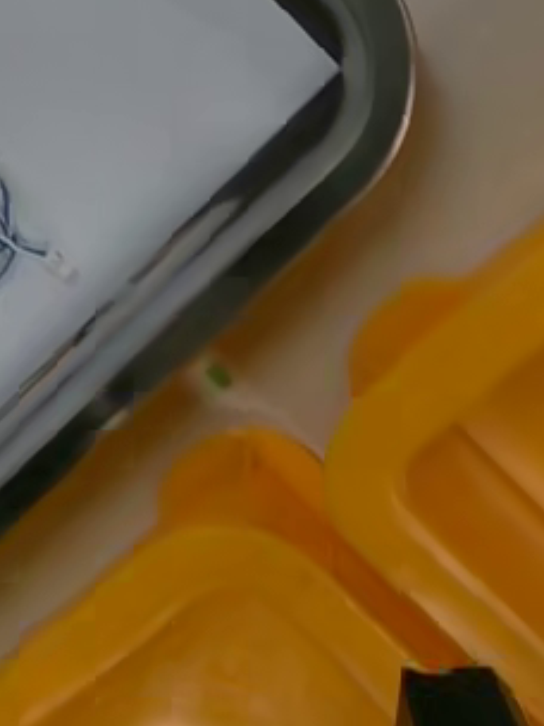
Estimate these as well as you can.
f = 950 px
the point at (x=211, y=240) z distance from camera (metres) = 0.243
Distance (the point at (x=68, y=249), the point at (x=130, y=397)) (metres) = 0.047
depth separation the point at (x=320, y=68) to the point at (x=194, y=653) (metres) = 0.065
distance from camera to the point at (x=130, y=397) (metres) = 0.238
